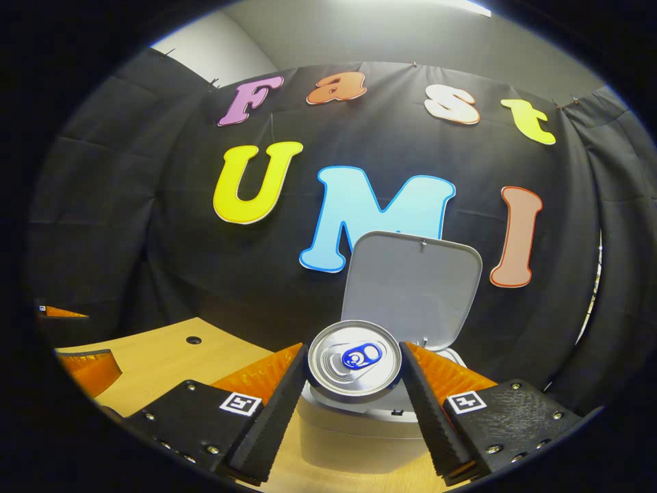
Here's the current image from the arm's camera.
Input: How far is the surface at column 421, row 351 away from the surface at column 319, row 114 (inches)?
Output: 29.1
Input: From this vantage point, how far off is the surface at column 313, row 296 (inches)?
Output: 21.3
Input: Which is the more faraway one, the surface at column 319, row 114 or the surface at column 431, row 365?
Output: surface at column 319, row 114
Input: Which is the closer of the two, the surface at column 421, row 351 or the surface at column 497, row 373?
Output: surface at column 421, row 351
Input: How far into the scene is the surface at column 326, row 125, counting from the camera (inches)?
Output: 22.3
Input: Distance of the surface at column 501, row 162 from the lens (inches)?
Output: 15.9
